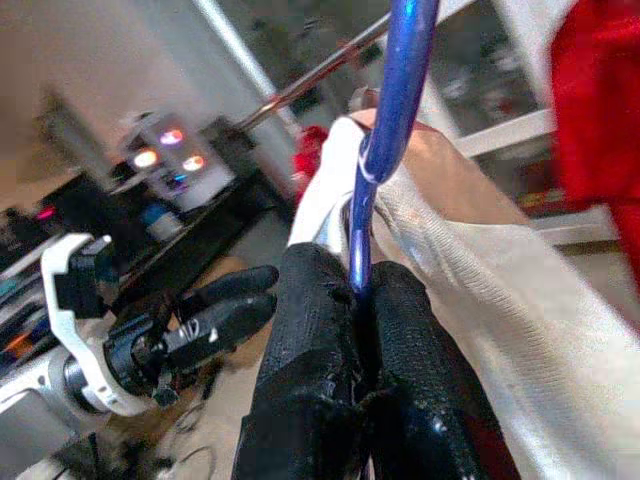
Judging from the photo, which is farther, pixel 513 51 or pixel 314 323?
pixel 513 51

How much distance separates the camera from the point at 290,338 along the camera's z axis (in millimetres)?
64

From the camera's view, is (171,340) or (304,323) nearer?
(304,323)

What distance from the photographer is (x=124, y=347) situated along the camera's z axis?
23.8 centimetres

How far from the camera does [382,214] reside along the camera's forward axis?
11.5 centimetres

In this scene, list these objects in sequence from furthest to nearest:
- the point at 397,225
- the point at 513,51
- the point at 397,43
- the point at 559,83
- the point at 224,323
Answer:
1. the point at 513,51
2. the point at 559,83
3. the point at 224,323
4. the point at 397,225
5. the point at 397,43

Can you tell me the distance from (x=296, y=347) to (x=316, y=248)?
0.104 ft

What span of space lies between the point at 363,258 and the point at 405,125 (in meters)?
0.03

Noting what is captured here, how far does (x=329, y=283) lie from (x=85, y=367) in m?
0.22

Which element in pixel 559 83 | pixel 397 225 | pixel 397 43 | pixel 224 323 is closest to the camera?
pixel 397 43

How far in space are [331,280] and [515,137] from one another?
1.16 m

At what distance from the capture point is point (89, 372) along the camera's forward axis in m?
0.23

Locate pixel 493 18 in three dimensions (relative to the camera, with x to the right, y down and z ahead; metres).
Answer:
(0.388, -0.486, 0.905)

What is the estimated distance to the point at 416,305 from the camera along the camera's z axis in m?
0.07

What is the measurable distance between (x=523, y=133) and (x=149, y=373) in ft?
3.57

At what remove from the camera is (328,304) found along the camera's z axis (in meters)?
0.07

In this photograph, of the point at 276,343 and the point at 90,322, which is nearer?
the point at 276,343

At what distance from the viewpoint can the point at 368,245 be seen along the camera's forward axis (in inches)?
3.28

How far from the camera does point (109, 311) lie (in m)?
0.27

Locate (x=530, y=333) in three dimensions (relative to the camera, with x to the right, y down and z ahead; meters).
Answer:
(0.061, 0.029, 0.118)

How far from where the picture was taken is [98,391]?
23.2 cm

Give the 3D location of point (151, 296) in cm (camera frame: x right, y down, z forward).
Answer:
(-11.6, 4.2, 27.7)

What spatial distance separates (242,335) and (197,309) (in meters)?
0.05
